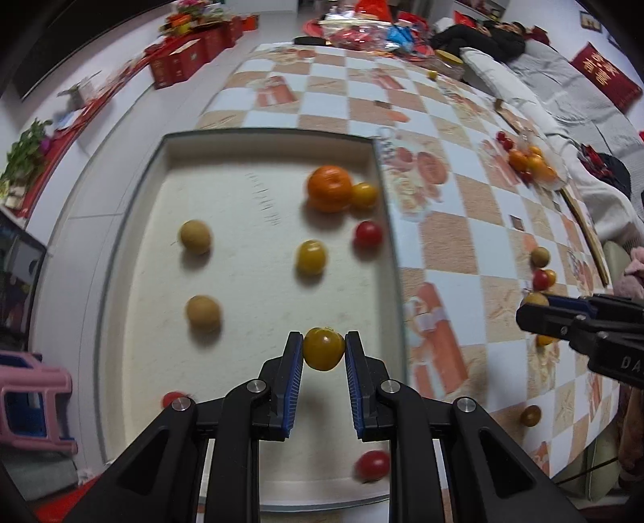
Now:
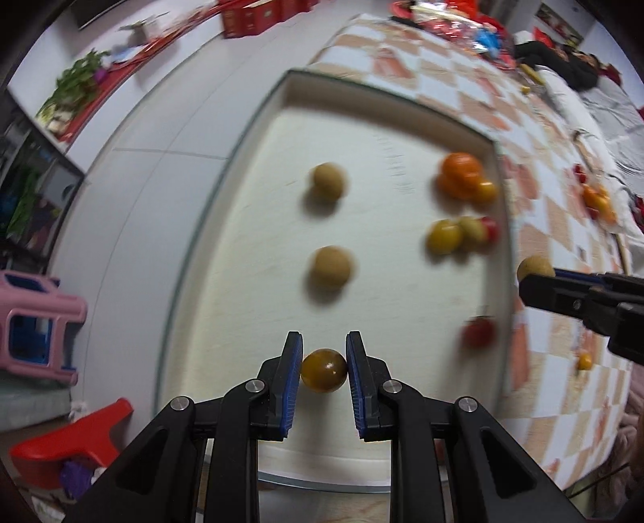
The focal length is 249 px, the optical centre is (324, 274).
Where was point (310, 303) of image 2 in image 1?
[197, 346]
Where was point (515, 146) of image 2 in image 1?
[414, 135]
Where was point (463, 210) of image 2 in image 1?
[342, 221]
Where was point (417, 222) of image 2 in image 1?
[288, 249]
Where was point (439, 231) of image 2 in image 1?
[305, 253]
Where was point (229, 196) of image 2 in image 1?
[126, 266]
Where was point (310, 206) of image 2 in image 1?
[188, 260]
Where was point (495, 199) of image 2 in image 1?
[377, 200]
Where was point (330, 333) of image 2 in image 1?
[216, 371]
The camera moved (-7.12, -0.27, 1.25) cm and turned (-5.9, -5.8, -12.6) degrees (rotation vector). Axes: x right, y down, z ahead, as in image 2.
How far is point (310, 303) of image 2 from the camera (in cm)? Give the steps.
Match in image 1: (197, 346)
Lens distortion: too large to triangulate
Estimated depth ≈ 15.2 cm
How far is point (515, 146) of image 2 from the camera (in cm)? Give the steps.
Match in image 1: (414, 135)
Lens distortion: too large to triangulate
Estimated depth ≈ 22.6 cm
